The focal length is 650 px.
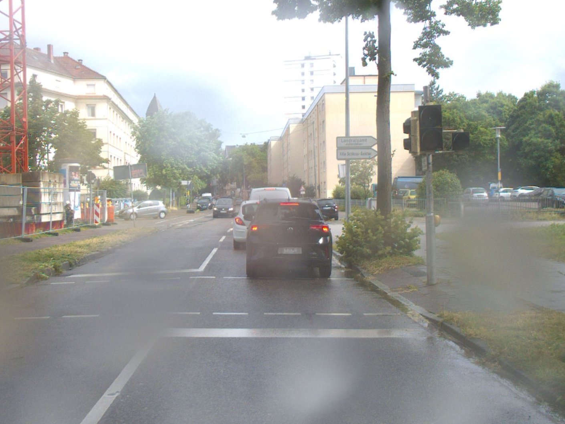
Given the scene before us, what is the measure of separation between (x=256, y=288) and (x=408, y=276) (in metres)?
2.94

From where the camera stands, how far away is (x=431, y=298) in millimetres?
10071

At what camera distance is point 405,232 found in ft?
49.8

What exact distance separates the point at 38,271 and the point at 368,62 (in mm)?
9000

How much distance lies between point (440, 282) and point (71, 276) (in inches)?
312

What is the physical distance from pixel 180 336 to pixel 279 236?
5608 mm

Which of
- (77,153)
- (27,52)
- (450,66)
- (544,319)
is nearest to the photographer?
(544,319)

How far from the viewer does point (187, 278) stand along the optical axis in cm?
1285

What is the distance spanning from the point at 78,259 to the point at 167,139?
53.7 metres

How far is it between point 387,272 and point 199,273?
3.92 metres

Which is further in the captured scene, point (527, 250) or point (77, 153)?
point (77, 153)

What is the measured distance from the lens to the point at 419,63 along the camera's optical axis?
16796 millimetres

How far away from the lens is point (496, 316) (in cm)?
777

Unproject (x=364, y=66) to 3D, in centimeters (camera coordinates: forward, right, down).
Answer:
(1586, 200, -339)

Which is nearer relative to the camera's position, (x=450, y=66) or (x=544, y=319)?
(x=544, y=319)

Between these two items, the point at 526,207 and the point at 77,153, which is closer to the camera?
the point at 526,207

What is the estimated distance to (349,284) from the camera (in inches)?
504

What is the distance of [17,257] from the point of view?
16.2 m

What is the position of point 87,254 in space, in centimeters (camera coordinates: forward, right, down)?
(1847, -559, 117)

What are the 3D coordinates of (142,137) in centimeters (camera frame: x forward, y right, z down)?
(7067, -1544, -786)

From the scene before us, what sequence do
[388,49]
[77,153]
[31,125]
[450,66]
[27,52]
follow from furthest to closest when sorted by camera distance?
[77,153] → [31,125] → [27,52] → [450,66] → [388,49]

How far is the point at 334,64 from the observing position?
21.1 metres

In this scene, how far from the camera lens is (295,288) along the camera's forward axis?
12529 mm
